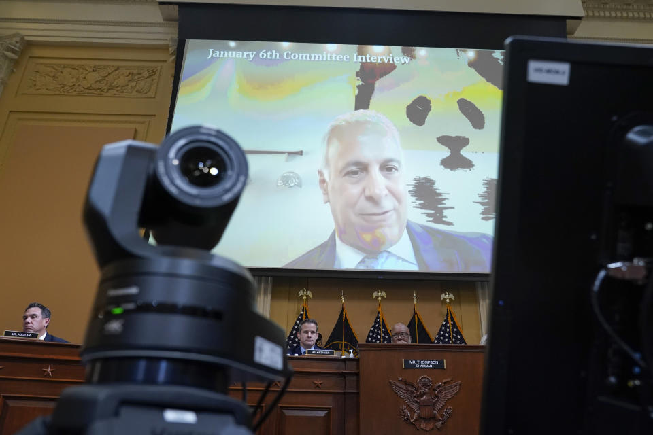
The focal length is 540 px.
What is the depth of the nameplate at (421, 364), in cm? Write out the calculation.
Opposite edges: (402, 364), (445, 364)
Physical size ≈ 23.5 cm
Apparent size = 445 − 402 = 43 px
Depth = focal length × physical size ÷ apparent size = 540 × 23.5 ÷ 43 = 295.1 cm
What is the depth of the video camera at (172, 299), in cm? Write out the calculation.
Opposite edges: (183, 127), (183, 434)
Physical size ≈ 32.2 cm
Apparent size = 434 − 127 = 307 px
Depth = focal length × physical size ÷ apparent size = 540 × 32.2 ÷ 307 = 56.6 cm
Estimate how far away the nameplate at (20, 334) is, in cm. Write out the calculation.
Opposite edges: (3, 333), (38, 336)
Physical size ≈ 20.4 cm
Apparent size = √((38 − 3)² + (336 − 333)²) = 35 px
Depth = focal length × physical size ÷ apparent size = 540 × 20.4 ÷ 35 = 314.7 cm
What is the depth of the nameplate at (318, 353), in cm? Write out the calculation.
Opposite edges: (305, 352), (335, 353)
Physical size ≈ 18.2 cm
Apparent size = √((335 − 305)² + (353 − 352)²) = 30 px
Depth = focal length × physical size ÷ apparent size = 540 × 18.2 ÷ 30 = 327.6 cm
